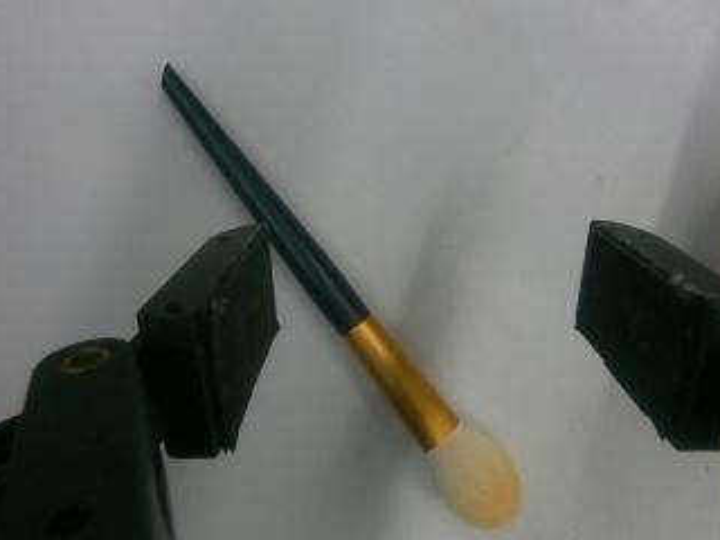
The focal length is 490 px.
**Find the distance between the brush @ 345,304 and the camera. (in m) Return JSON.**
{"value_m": 0.155}

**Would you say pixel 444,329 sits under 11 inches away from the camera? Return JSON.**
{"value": true}

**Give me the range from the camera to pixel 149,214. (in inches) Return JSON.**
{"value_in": 6.4}

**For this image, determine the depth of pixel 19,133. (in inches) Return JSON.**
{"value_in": 6.4}

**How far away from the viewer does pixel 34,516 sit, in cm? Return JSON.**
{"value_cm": 4.9}

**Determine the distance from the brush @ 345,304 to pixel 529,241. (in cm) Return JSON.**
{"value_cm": 6.8}

